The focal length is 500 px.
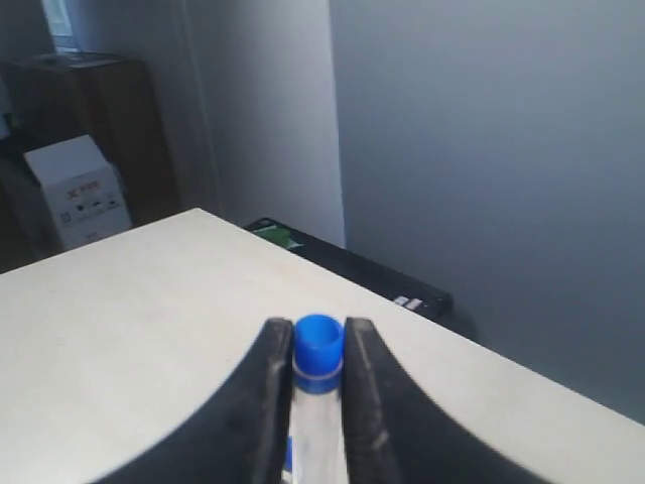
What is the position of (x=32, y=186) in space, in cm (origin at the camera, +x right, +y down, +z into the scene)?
(-80.4, -9.6, 139.8)

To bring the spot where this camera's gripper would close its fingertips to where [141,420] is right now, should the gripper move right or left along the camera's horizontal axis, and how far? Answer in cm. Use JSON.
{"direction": "left", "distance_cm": 16.2}

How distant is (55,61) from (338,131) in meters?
1.241

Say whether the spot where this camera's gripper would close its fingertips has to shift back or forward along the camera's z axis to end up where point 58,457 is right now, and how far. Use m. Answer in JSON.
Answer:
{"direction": "forward", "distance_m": 0.302}

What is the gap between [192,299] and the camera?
2.071ft

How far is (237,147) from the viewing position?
1.425 meters

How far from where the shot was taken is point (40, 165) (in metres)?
1.391

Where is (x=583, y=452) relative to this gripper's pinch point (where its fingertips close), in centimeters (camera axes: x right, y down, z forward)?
(21.3, 15.6, 28.6)

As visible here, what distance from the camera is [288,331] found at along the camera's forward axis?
0.107m

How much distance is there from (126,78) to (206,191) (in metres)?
0.435

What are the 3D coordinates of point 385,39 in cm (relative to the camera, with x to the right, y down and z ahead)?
(11.2, -31.6, 87.2)

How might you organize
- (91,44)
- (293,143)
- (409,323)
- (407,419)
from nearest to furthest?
(407,419) → (409,323) → (293,143) → (91,44)

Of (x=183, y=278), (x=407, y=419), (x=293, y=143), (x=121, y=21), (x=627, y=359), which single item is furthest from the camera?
(x=121, y=21)

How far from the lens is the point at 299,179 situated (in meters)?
1.230

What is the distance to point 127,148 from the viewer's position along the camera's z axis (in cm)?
164.4

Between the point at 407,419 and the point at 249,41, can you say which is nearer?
the point at 407,419

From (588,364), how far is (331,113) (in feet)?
2.162

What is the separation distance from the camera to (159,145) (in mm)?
1729

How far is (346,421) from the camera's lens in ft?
0.354

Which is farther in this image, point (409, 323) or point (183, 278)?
point (183, 278)

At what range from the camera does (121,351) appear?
1.792 feet

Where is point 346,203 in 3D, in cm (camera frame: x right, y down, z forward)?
(5.6, -3.9, 110.8)

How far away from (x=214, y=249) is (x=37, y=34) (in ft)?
5.593

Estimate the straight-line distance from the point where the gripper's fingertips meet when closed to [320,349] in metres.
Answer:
0.010

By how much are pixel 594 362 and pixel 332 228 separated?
605 millimetres

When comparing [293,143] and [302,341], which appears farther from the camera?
[293,143]

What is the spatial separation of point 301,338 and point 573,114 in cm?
68.9
